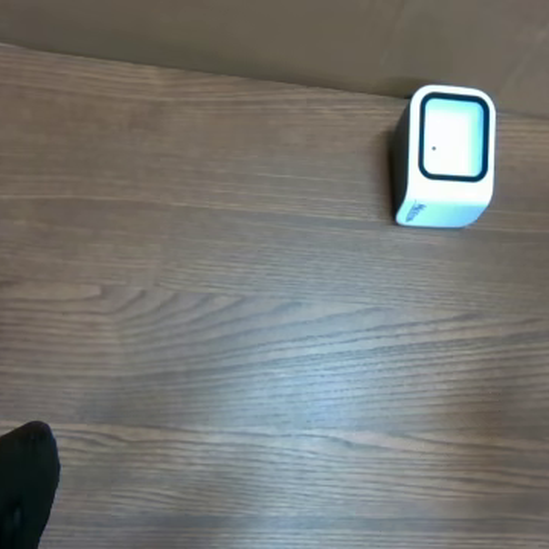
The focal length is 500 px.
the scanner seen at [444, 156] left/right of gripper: right
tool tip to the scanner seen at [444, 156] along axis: 16.3in
